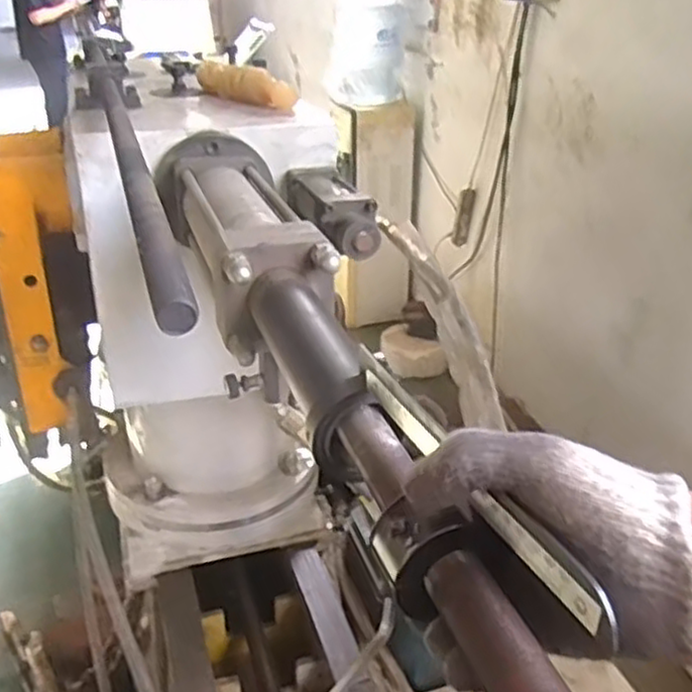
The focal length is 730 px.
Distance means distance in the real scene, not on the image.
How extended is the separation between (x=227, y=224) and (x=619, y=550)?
0.539 metres

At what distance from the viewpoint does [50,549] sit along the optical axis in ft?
7.154

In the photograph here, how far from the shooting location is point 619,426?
2070mm

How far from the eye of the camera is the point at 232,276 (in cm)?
62.4

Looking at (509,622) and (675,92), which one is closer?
(509,622)

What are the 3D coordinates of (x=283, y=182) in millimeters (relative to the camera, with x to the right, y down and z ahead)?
(-85, -224, 1000)

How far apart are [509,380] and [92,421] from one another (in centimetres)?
165.0

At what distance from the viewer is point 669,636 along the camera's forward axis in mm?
312

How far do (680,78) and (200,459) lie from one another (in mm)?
1382

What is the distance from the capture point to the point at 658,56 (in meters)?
1.763

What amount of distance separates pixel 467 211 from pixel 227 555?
1.873 meters

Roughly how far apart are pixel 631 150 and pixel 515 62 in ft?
2.142

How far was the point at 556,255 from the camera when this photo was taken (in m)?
2.284

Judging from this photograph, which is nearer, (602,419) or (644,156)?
(644,156)

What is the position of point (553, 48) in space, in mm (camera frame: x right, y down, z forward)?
(632, -906, 2230)

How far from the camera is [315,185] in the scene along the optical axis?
0.984m

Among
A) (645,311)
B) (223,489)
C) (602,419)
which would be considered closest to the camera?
(223,489)

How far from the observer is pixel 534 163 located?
2.338m

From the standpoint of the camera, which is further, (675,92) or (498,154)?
(498,154)

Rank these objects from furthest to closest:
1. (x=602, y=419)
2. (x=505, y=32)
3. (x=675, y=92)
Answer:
(x=505, y=32) → (x=602, y=419) → (x=675, y=92)

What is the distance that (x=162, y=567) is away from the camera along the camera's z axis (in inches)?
46.97

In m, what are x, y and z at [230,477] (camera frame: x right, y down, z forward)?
(-0.200, 0.228, 1.267)

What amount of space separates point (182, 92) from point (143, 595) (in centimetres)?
101.8
